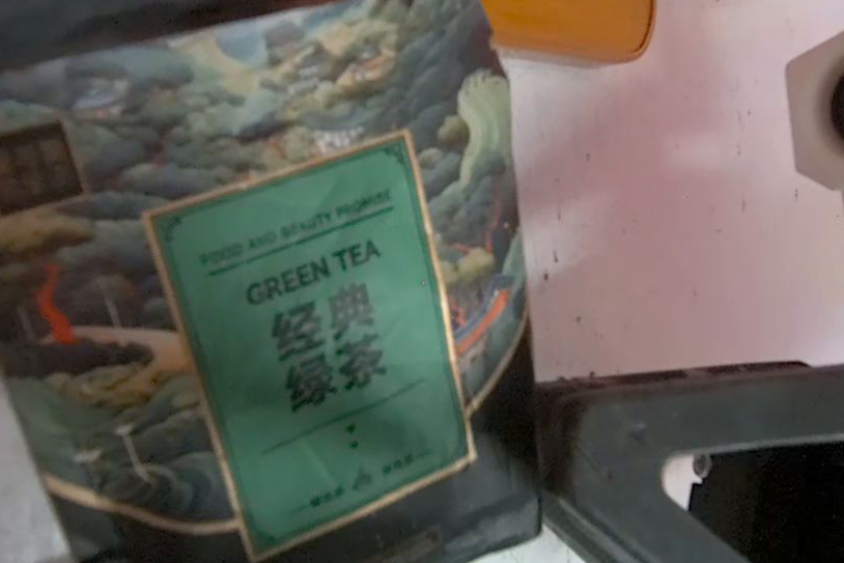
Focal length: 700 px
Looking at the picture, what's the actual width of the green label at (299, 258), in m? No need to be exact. The green label at (299, 258) has a width of 0.03 metres.
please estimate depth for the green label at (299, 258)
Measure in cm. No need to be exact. Looking through the camera, the green label at (299, 258) is about 9 centimetres away.
